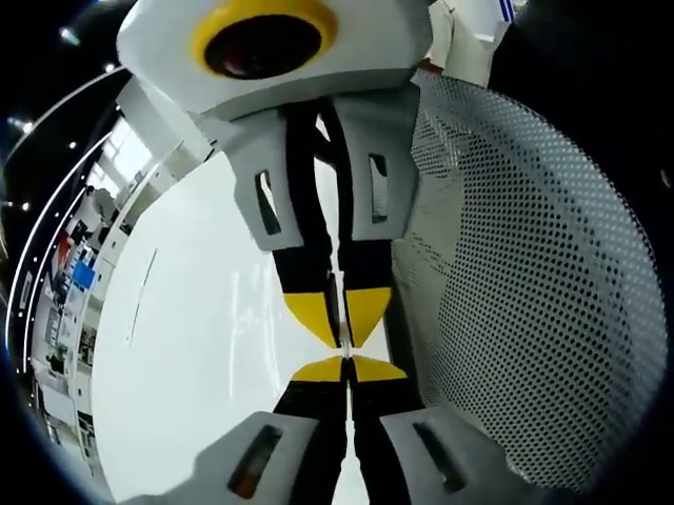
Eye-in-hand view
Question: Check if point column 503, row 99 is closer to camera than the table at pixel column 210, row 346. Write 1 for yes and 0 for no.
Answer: 1

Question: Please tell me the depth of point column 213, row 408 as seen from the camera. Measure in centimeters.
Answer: 19 cm

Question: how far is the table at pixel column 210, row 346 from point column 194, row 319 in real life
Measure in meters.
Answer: 0.07 m

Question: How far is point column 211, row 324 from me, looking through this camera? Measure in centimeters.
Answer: 26 cm

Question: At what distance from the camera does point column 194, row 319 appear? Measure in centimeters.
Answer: 28 cm

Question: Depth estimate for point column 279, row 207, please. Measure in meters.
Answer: 0.09 m

